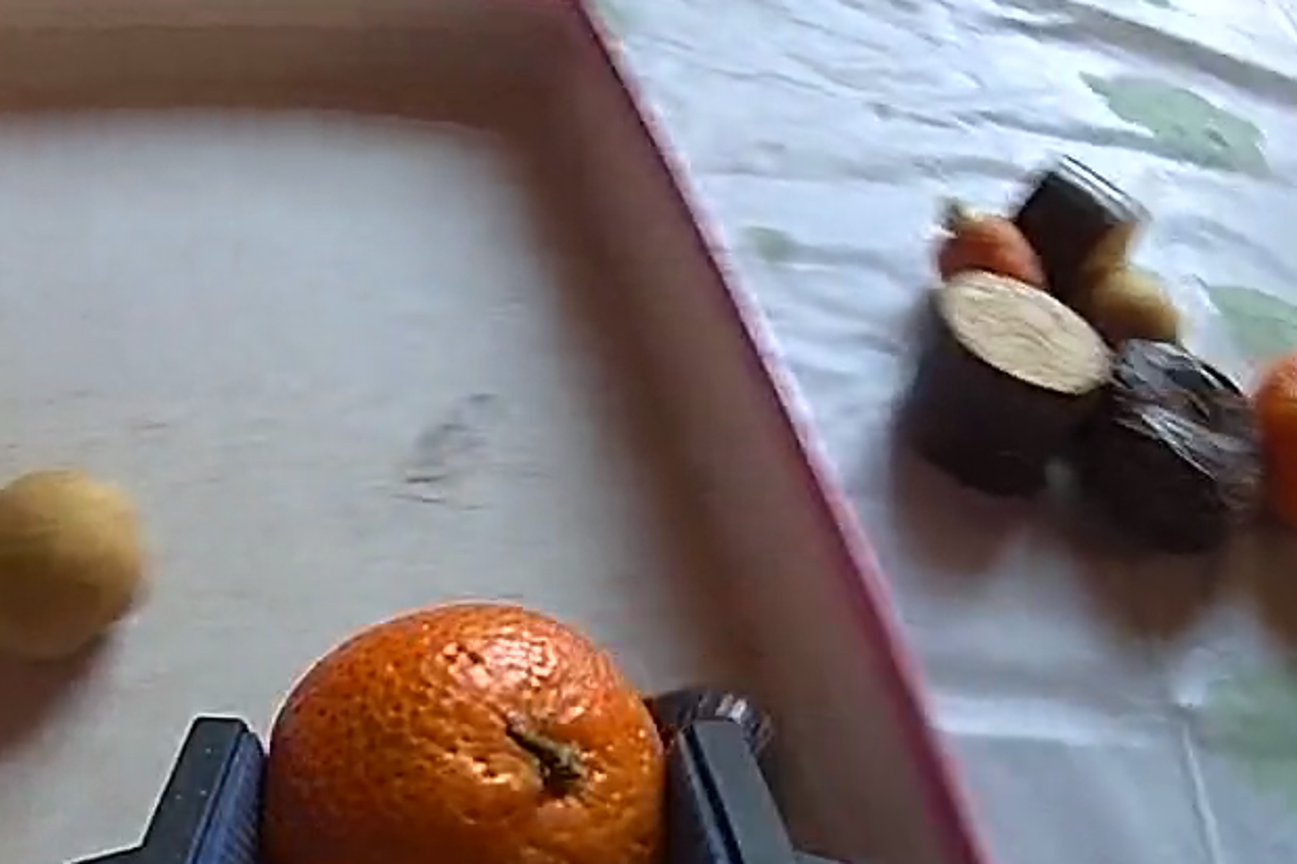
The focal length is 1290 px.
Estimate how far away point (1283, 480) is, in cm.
22.4
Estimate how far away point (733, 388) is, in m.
0.21
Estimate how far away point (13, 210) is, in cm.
23.5
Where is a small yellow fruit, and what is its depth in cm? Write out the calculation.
Position in the image: (53, 540)
Endpoints: (54, 471), (54, 660)
Apparent span = 660 − 471 = 189 px
Physical span ≈ 2.5 cm
Depth = focal length × physical span / apparent span = 1290 × 2.5 / 189 = 17.1 cm
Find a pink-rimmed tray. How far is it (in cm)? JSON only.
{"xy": [344, 258], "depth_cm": 24.0}
